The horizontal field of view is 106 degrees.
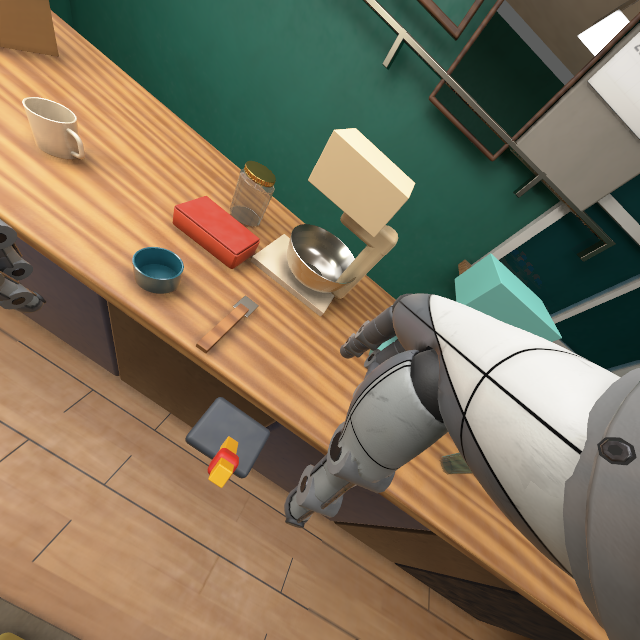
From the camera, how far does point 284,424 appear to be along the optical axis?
60.5 centimetres

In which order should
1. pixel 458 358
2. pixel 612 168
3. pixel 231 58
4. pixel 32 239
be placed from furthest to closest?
pixel 231 58
pixel 612 168
pixel 32 239
pixel 458 358

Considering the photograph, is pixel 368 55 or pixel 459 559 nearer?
pixel 459 559

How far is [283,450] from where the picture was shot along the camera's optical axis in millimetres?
926

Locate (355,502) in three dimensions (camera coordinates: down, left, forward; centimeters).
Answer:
(74.3, -14.5, 98.1)

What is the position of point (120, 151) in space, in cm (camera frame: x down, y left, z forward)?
(-53.3, 63.1, 76.2)

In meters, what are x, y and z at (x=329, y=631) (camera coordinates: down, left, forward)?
(1.419, -0.043, 1.098)

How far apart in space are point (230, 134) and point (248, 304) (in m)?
2.440

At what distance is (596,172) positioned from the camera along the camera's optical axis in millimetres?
1499

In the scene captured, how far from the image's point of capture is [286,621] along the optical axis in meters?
1.044

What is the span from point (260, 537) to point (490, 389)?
152.6cm

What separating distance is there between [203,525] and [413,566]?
1084 millimetres

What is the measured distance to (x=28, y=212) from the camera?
53.0cm

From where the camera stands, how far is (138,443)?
109.9cm

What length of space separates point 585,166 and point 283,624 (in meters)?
2.935

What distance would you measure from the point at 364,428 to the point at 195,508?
1.404m

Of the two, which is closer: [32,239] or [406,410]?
[406,410]

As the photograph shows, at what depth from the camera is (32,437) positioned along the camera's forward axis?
37.35 inches

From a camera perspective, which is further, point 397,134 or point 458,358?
point 397,134

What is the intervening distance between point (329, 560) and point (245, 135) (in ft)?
10.558

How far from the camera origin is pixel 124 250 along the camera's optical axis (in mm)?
598

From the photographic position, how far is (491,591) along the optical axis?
1.024m

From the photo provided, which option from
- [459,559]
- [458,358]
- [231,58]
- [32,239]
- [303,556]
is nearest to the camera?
[458,358]
